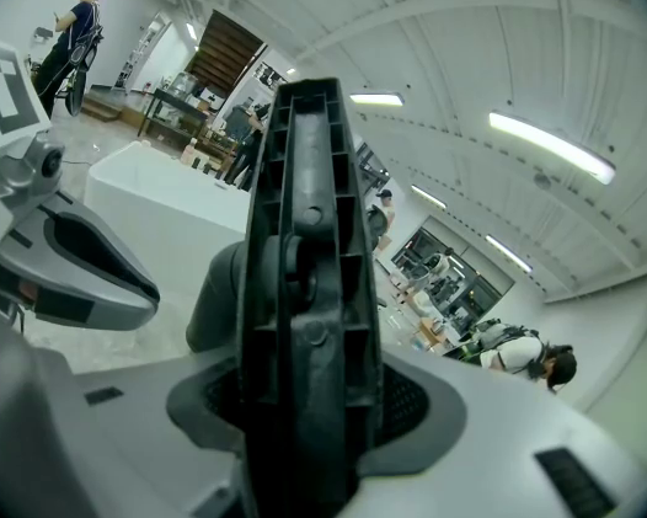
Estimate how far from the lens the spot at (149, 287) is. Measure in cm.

10.4

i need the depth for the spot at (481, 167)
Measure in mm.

2226

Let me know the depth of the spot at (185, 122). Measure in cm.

238.4

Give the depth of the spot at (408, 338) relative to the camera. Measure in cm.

292.6

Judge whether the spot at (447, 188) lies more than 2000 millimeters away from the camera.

Yes

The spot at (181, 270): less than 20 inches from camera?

No

